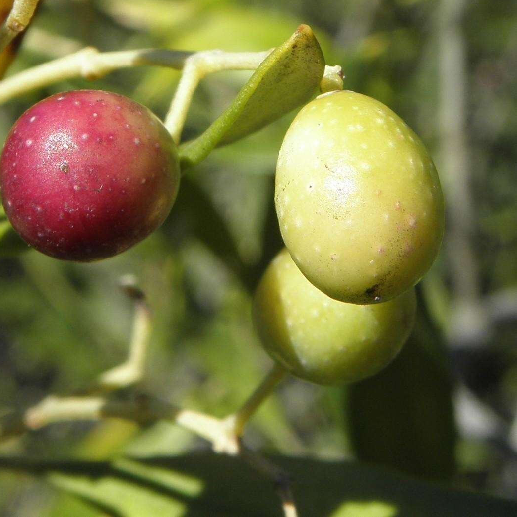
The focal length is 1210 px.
Prompt: Estimate how far from the lens the pale green olive at (x=356, y=199) is. (Unit: inches) Return JSON.
Response: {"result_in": 3.8}

Prompt: I'm curious how wide the pale green olive at (x=356, y=199) is. (Unit: inches) Return JSON.
Response: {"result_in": 0.5}

Prompt: How wide must the gripper open to fit around the red olive fruit, in inches? Return JSON.
Response: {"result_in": 0.6}

Prompt: Taking depth into account, what's the distance between the green leaf at (x=264, y=95) and the red olive fruit at (x=87, y=175), in inches? Return JSON.
Response: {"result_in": 0.6}

